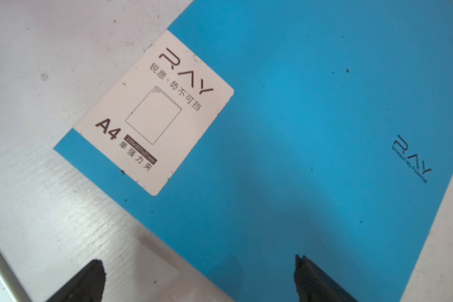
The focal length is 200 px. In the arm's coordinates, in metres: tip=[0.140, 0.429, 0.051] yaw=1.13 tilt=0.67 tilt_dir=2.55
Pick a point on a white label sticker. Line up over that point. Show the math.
White label sticker: at (153, 112)
Going straight down, the gripper lands at: (191, 256)
Gap right in the image ≈ -0.023 m
Gap up in the image ≈ 0.077 m
Image right, in the arm's axes = (cos(yaw), sin(yaw)) = (cos(1.13), sin(1.13)) = (0.427, 0.904)
Image up, in the arm's axes = (-sin(yaw), cos(yaw)) = (-0.904, 0.427)
Move = gap right · image right + gap up · image up = -0.023 · (0.427, 0.904) + 0.077 · (-0.904, 0.427) = (-0.079, 0.012) m
Target = tip + move = (0.140, 0.429) + (-0.079, 0.012) = (0.061, 0.441) m
Distance to move = √((-0.079)² + 0.012²) = 0.080 m
Lined up to begin with (within 0.02 m)? 0.080 ≥ 0.02, so no
